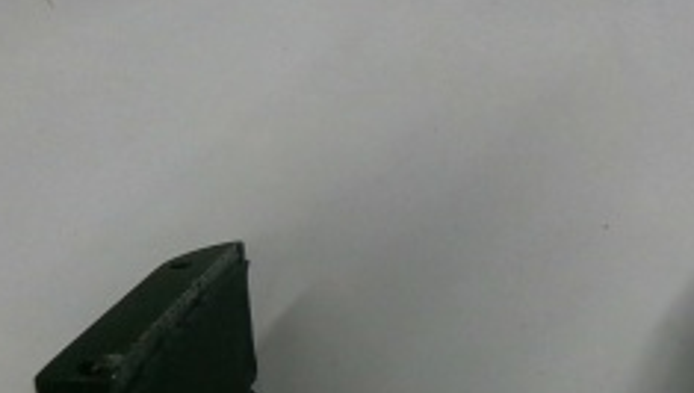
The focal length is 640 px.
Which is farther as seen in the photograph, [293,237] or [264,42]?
[264,42]

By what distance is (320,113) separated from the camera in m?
0.136

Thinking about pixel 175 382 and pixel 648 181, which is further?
pixel 648 181

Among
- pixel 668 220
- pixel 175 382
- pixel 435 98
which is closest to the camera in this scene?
pixel 175 382

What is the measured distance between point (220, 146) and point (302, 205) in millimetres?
23

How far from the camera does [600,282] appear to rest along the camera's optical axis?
0.109 m

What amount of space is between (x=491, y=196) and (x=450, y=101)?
0.024 m

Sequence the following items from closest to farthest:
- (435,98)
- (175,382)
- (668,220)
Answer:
(175,382), (668,220), (435,98)

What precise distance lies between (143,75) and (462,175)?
7.3cm

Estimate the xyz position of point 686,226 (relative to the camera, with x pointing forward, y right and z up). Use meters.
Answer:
(0.111, 0.063, -0.005)

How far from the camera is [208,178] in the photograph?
0.431 ft

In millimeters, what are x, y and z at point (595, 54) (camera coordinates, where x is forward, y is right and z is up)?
(134, 53, 31)

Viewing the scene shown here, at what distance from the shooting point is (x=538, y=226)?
4.56 inches

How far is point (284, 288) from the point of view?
0.118m

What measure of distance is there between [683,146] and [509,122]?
0.035 metres

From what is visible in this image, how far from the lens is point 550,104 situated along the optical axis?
129 mm

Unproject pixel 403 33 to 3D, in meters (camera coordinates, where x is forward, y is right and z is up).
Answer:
(0.144, 0.013, 0.036)

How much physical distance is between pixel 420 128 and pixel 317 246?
0.032 meters

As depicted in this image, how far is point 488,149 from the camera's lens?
0.126 m

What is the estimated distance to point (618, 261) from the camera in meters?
0.110

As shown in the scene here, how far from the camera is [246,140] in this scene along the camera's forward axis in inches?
5.32

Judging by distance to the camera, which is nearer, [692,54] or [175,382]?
[175,382]

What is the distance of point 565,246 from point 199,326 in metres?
0.067
